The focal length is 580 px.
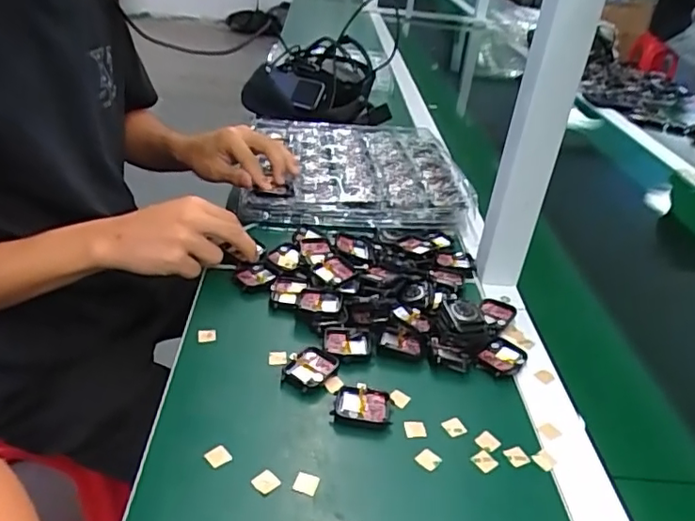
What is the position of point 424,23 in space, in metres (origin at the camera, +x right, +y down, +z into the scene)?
(0.289, -0.888, 2.172)

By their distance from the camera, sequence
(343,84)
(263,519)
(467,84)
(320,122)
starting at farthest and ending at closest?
(467,84)
(343,84)
(320,122)
(263,519)

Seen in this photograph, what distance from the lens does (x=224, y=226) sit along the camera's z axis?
1.927 feet

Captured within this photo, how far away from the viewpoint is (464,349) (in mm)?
526

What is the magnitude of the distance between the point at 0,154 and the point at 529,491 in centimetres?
56.2

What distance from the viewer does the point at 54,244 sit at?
564mm

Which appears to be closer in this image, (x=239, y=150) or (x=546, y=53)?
(x=546, y=53)

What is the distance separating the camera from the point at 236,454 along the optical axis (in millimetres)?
421

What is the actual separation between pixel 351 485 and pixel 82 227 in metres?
0.360

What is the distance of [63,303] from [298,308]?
32.0cm

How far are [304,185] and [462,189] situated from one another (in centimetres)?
20.5

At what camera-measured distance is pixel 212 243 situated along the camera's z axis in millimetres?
598

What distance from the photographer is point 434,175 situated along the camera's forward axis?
812 millimetres

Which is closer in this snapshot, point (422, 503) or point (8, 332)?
point (422, 503)

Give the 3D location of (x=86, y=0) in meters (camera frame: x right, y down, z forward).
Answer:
(-0.311, -0.309, 0.679)

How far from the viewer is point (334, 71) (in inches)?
43.65

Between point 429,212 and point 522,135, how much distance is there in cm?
19.8

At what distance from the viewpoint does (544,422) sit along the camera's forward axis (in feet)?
1.556

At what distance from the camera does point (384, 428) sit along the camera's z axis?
0.458 meters

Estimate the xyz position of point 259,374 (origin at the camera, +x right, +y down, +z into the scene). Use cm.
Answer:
(-7.7, 9.9, 49.9)

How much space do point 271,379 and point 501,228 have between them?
0.293m

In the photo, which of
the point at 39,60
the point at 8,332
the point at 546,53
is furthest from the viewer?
the point at 8,332
